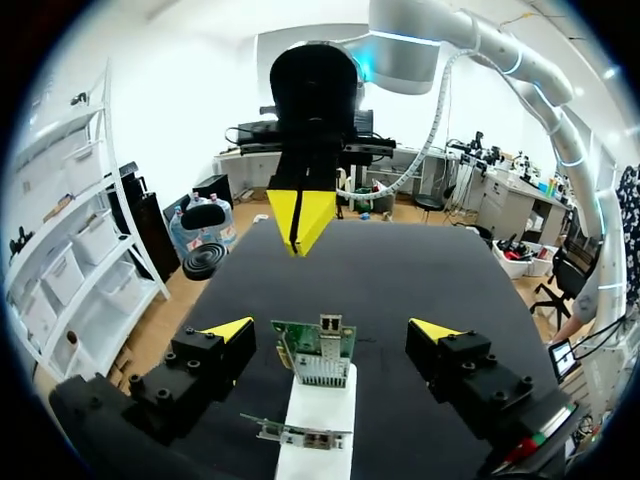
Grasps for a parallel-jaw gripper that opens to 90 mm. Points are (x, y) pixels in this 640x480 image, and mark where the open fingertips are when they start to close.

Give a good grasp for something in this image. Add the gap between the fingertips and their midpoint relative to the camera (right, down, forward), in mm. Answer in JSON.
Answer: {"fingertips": [[263, 337], [368, 345]], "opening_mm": 88, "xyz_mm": [-13, 81, 159]}

